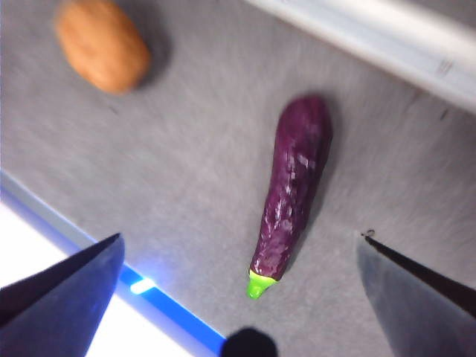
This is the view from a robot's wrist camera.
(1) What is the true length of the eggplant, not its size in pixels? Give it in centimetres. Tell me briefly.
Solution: The estimated length of the eggplant is 15.0 cm.
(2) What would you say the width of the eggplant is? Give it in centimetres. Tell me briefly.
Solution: The true width of the eggplant is 3.5 cm.
